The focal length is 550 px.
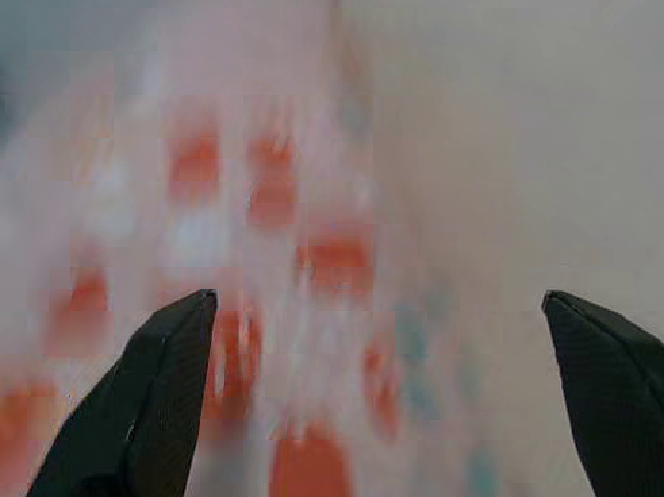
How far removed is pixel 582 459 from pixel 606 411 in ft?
0.048

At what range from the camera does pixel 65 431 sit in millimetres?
73

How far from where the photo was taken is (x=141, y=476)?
0.237 feet

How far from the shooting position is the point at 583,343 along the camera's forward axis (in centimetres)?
10.0

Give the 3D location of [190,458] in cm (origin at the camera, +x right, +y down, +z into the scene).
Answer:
(-2.4, 3.6, 9.4)

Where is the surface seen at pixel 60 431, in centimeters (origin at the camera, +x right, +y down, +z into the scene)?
(-3.7, 2.5, 7.3)

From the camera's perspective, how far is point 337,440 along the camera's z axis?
5.20 inches

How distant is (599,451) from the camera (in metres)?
0.093

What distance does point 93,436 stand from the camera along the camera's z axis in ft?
0.235

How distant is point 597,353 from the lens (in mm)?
95

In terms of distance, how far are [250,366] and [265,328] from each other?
0.012 m

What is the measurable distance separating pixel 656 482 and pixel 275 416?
8.4cm

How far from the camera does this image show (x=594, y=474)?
0.309 ft

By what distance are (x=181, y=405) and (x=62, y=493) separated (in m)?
0.025

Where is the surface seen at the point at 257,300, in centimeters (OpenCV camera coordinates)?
(-2.1, 1.5, 15.6)

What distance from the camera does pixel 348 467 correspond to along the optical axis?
0.129m

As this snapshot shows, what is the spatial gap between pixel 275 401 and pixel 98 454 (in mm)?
70

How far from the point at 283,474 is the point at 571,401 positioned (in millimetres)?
66
